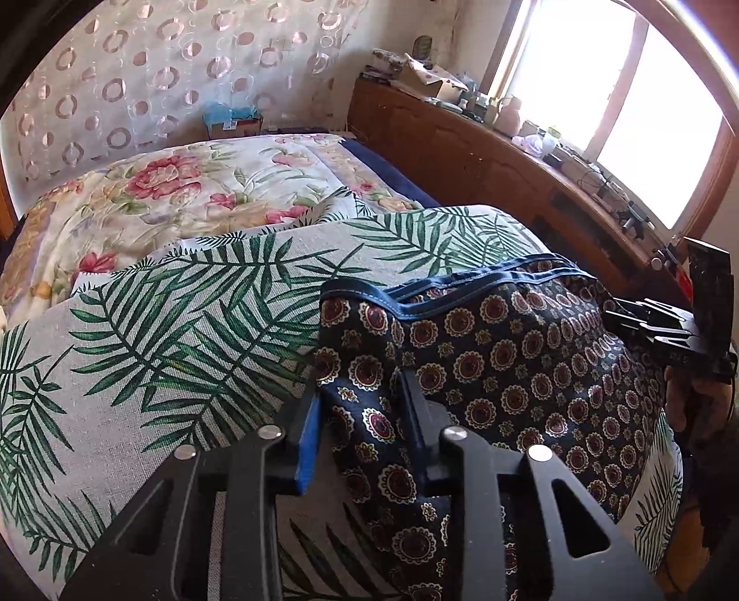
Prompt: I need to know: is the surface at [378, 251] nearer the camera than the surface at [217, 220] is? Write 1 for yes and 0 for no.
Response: 1

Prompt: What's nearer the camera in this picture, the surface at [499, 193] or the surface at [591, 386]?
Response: the surface at [591, 386]

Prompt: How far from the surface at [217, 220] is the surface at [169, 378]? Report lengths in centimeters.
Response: 59.0 cm

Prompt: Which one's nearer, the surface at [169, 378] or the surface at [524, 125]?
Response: the surface at [169, 378]

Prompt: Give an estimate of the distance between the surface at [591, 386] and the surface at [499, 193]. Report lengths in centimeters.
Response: 122.7 cm

